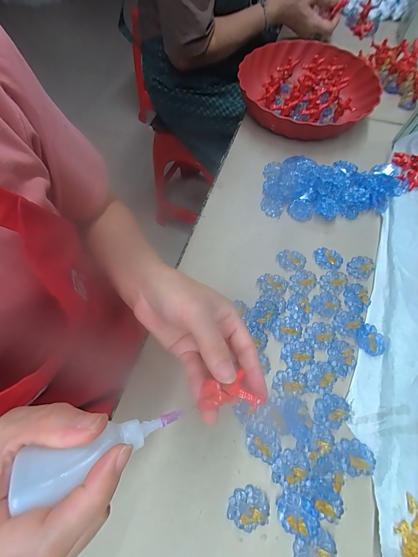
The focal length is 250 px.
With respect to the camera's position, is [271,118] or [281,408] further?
[271,118]

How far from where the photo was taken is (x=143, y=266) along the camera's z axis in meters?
0.221

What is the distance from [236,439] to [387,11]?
0.900 metres

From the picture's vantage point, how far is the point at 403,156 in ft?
1.240

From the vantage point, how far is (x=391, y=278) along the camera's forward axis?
317 mm

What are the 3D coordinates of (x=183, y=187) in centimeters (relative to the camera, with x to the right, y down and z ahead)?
(-14.0, -49.4, 133.9)

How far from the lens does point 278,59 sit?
447 mm

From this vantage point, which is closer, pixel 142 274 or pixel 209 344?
pixel 209 344

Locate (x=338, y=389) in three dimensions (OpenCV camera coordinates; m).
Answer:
(0.144, 0.124, 0.273)

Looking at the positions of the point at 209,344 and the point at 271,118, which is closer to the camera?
the point at 209,344

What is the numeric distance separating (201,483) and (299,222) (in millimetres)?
342

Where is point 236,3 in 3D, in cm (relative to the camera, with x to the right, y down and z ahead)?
(5.3, -53.5, 47.7)

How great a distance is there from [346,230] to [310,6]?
460 mm

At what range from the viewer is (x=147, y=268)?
0.710 ft

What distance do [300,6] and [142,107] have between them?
1.272 metres

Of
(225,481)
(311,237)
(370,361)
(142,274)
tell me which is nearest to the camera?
(142,274)

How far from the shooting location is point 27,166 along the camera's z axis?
183 millimetres

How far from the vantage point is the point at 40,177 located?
7.82 inches

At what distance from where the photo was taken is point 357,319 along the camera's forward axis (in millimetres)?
301

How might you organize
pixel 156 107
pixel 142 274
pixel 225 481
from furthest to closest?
pixel 156 107
pixel 225 481
pixel 142 274

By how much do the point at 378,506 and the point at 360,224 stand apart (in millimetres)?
329

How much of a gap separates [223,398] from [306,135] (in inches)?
16.94

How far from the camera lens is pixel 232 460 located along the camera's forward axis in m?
0.248
